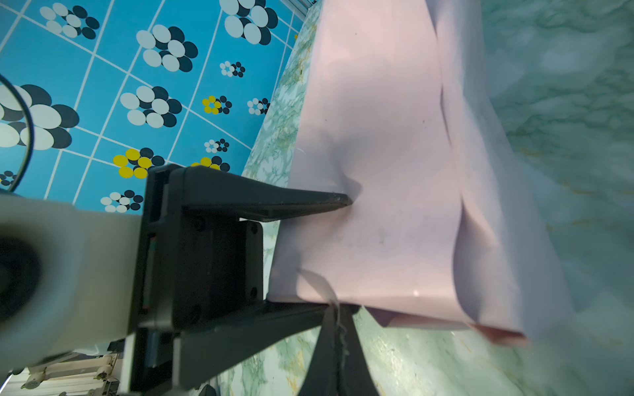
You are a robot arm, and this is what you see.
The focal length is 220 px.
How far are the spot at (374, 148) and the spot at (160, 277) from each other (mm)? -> 115 mm
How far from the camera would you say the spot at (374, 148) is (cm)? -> 11.4 cm
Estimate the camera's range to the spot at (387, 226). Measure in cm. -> 9.0 cm
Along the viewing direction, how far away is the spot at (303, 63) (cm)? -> 49.8 cm
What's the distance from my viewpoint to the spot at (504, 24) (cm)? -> 16.1 cm
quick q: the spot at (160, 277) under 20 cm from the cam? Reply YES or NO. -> YES
